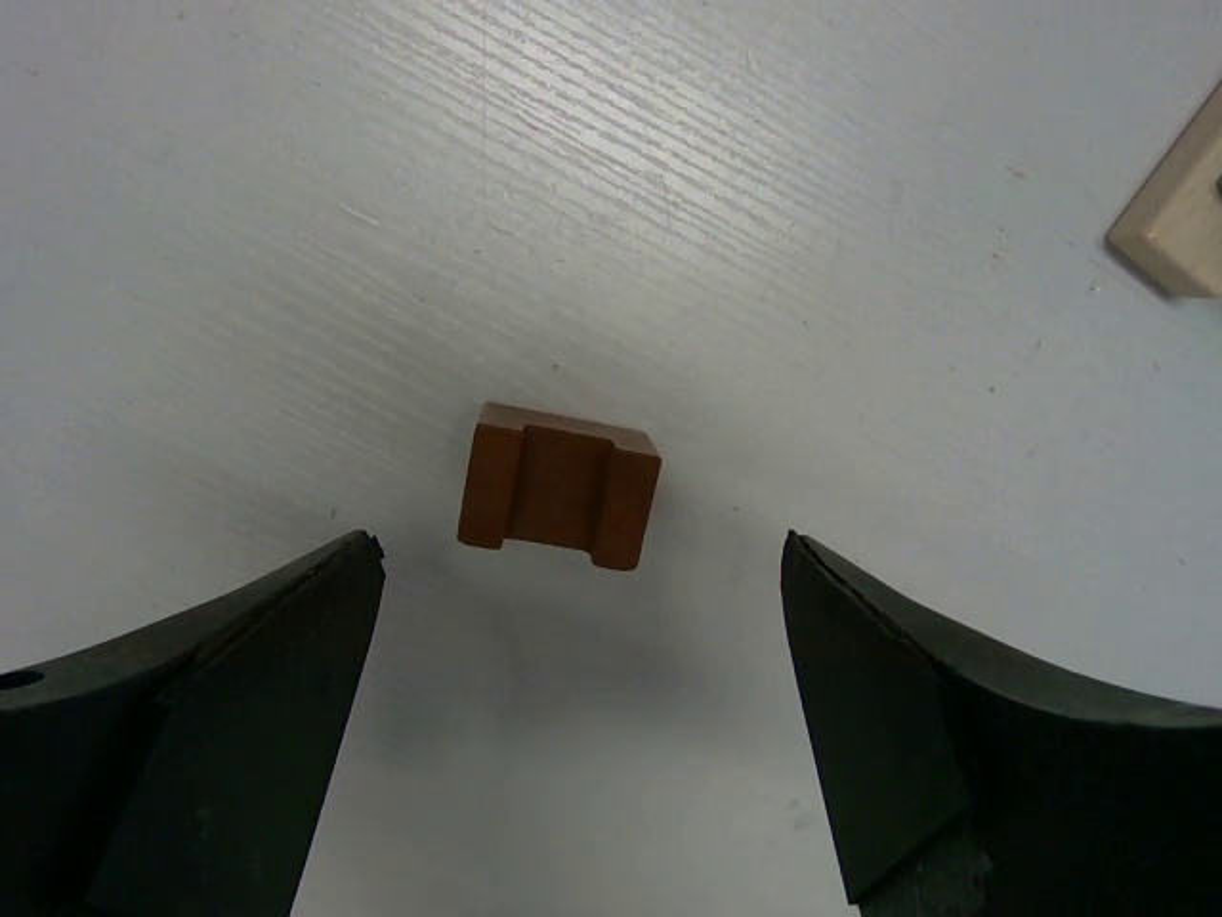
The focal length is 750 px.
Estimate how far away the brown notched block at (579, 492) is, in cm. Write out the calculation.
Physical size ~ 4.4 cm
Edges: (468, 471), (650, 506)
Apparent size = sqrt((650 - 468)**2 + (506 - 471)**2) = 185 px
Depth = focal length * physical size / apparent size = 750 * 4.4 / 185 = 17.8 cm
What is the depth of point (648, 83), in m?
0.182
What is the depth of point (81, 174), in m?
0.176
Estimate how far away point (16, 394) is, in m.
0.187
